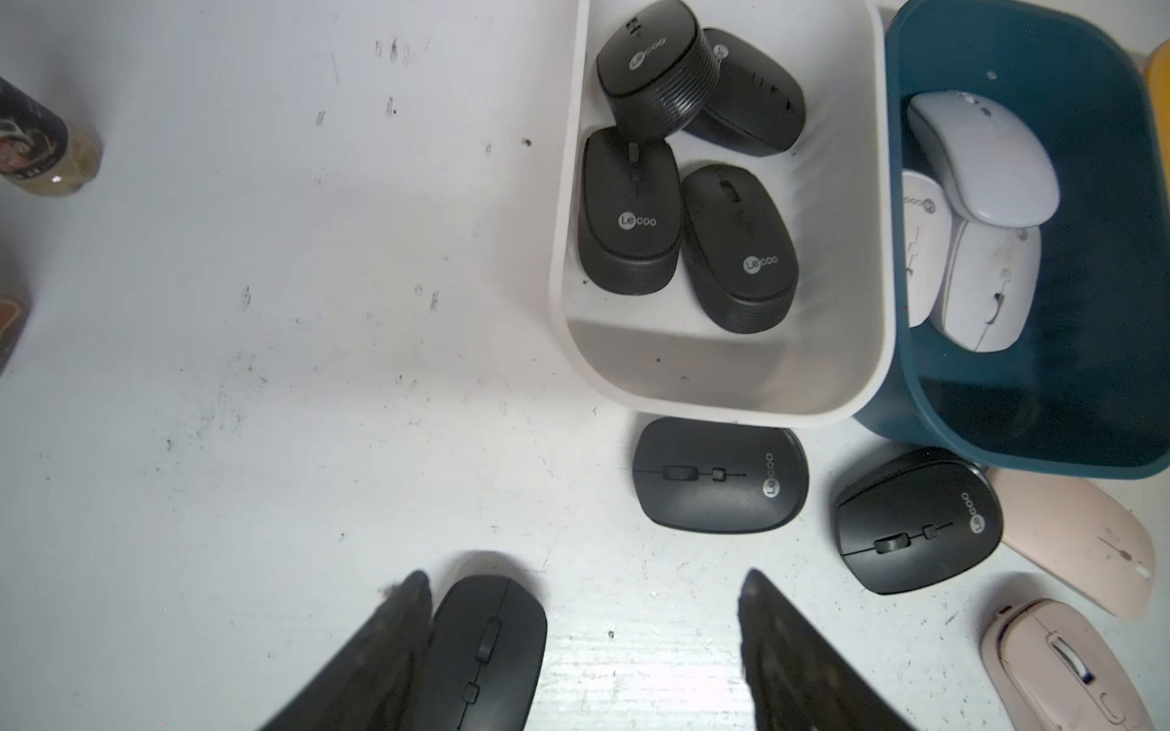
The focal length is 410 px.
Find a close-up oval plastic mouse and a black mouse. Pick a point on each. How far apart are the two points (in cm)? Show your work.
Close-up oval plastic mouse: at (737, 242), depth ≈ 22.6 cm
Black mouse: at (721, 478), depth ≈ 20.9 cm
Gap in the image plane ≈ 11.8 cm
Depth gap = 22.6 - 20.9 = 1.7 cm
Total distance = √(gap in the image plane² + depth gap²) = √(11.8² + 1.7²) = 11.9 cm
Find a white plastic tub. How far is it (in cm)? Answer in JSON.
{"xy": [798, 374], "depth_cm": 23.6}
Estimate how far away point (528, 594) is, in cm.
20.3
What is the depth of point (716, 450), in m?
0.212
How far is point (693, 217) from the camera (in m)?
0.234
